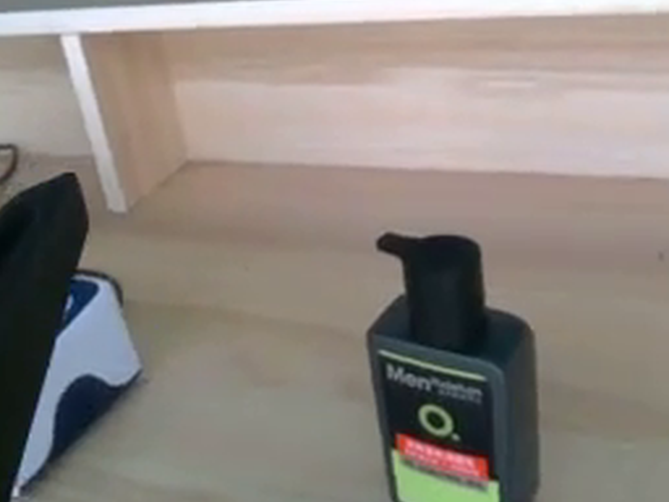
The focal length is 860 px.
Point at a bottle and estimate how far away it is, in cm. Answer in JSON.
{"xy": [453, 351], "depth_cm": 34.2}
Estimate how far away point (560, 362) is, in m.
0.49
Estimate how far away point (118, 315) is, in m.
0.51
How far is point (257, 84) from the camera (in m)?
0.76
